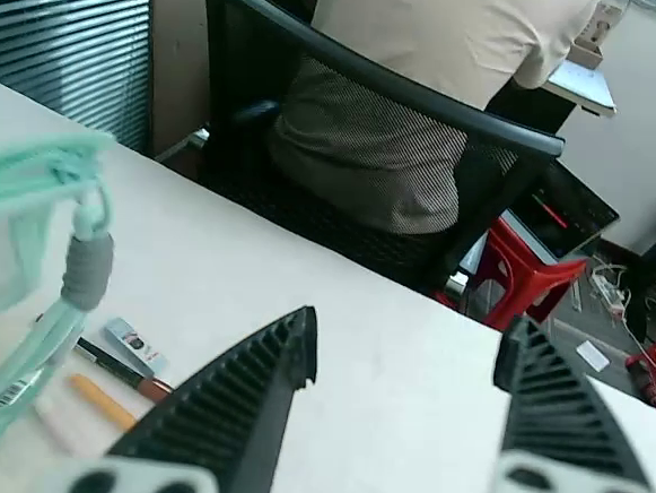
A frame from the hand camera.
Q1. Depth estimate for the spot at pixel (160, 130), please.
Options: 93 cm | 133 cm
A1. 133 cm

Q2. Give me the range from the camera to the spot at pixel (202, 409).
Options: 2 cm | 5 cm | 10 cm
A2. 10 cm

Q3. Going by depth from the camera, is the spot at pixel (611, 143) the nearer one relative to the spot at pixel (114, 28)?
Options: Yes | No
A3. No

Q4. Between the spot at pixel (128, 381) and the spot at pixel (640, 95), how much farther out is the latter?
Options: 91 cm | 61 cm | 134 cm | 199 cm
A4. 134 cm

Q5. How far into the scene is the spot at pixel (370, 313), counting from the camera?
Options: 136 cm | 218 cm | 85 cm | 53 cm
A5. 53 cm

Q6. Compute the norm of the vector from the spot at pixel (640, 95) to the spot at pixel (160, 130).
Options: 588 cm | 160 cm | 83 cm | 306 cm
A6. 160 cm

